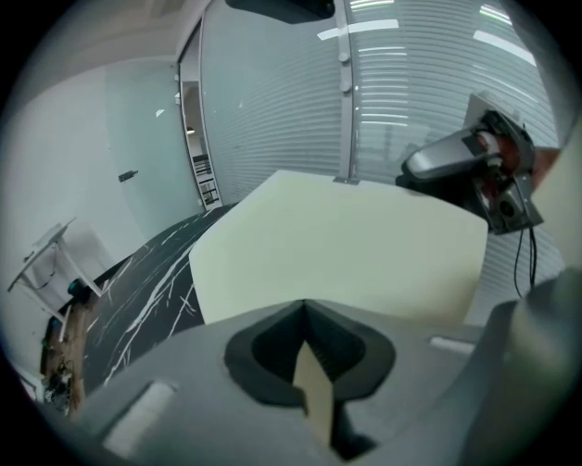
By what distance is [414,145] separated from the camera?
0.257 meters

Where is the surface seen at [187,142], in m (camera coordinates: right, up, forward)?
(-1.337, 1.157, 1.386)

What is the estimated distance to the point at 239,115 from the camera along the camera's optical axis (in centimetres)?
58.6

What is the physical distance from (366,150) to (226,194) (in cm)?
104.4

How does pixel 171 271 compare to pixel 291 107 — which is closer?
pixel 171 271

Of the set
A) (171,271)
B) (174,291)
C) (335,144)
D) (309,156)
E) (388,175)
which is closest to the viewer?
(174,291)

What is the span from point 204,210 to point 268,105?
1.889 meters

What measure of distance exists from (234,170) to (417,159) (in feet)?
3.176

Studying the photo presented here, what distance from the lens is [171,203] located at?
1.482 meters

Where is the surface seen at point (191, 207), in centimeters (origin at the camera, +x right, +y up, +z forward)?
(-139.4, 34.6, 172.5)

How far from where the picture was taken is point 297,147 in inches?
19.51

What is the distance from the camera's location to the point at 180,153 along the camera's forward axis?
1.365 m

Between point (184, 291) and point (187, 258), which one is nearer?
point (184, 291)

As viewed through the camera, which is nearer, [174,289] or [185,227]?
[174,289]

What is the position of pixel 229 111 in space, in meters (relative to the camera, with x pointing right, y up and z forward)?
(-0.359, 0.691, 0.616)

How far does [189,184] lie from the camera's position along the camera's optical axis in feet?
5.287

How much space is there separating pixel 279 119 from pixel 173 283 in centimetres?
64.1

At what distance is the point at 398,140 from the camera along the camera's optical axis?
0.279 m

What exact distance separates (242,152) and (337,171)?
1.875 feet

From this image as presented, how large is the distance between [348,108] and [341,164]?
16.9 centimetres

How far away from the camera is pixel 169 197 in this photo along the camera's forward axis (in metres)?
1.435

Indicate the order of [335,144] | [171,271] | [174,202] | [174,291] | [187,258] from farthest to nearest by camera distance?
[174,202], [335,144], [187,258], [171,271], [174,291]

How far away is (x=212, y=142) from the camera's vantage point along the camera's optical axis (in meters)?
0.867
